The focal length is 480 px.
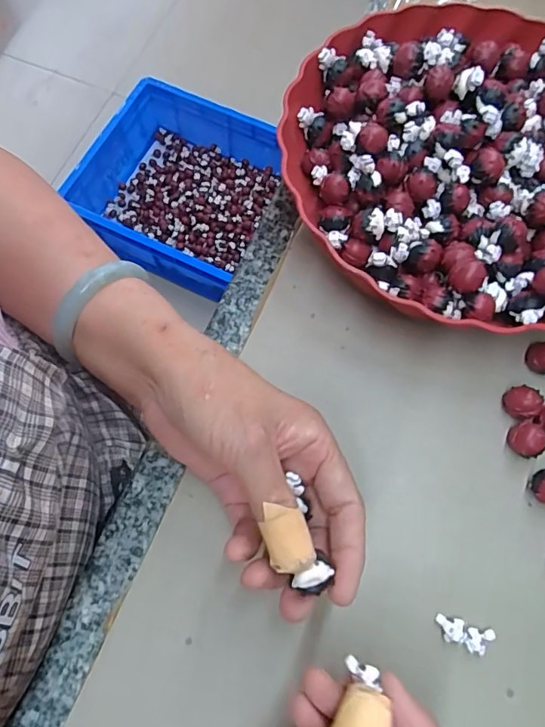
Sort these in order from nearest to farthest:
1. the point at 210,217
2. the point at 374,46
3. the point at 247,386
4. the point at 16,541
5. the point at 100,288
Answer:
1. the point at 16,541
2. the point at 247,386
3. the point at 100,288
4. the point at 374,46
5. the point at 210,217

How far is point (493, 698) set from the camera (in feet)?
0.828

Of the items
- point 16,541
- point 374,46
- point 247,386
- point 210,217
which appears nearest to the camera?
point 16,541

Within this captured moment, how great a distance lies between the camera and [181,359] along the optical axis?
0.223 metres

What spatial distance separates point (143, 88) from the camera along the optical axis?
114.4cm

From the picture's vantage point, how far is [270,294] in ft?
1.052

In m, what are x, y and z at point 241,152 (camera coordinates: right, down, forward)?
(-0.079, -0.536, 1.208)

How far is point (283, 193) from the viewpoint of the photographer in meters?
0.350

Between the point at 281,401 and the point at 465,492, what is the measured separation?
0.130 meters

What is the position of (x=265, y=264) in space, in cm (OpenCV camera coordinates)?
(-0.6, -6.9, 33.3)

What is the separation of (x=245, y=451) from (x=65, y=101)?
5.037 feet

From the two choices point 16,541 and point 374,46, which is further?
point 374,46

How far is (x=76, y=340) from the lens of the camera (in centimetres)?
26.0

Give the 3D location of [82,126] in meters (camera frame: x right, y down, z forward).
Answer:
(-0.559, -0.695, 1.382)

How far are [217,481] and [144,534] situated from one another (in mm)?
63

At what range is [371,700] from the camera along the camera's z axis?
18.4cm

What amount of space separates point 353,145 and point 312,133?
0.036 meters

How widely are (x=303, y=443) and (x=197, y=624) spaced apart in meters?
0.120

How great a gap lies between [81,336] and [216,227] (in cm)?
89.8

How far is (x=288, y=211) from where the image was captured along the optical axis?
347 millimetres

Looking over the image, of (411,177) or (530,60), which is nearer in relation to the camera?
(411,177)

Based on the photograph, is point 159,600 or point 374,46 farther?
point 374,46

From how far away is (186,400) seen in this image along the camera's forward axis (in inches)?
8.48
